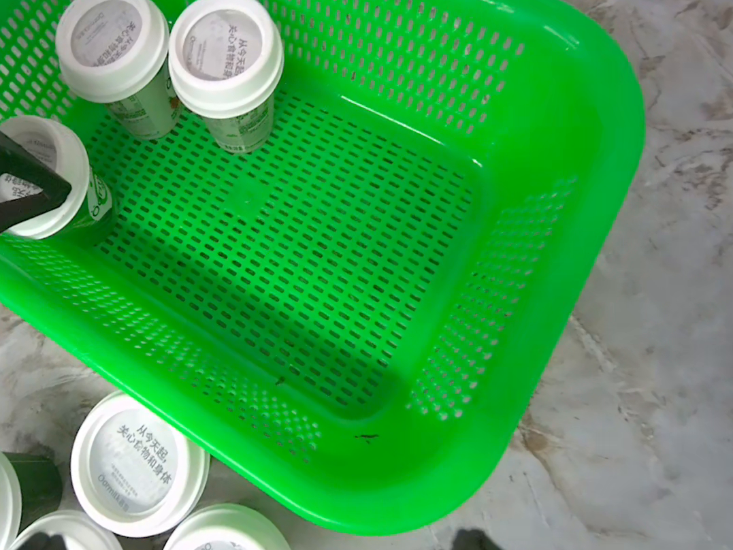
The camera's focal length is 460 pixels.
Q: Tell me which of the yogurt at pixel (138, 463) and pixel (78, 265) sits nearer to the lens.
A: the yogurt at pixel (138, 463)
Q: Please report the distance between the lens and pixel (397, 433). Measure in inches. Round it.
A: approximately 10 inches
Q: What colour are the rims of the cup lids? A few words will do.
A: White
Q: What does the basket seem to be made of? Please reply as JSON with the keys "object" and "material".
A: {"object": "basket", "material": "plastic"}
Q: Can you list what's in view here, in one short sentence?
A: Several lidded cups, a basket with holes in it, a marbled surface and dark gripper parts at the edges.
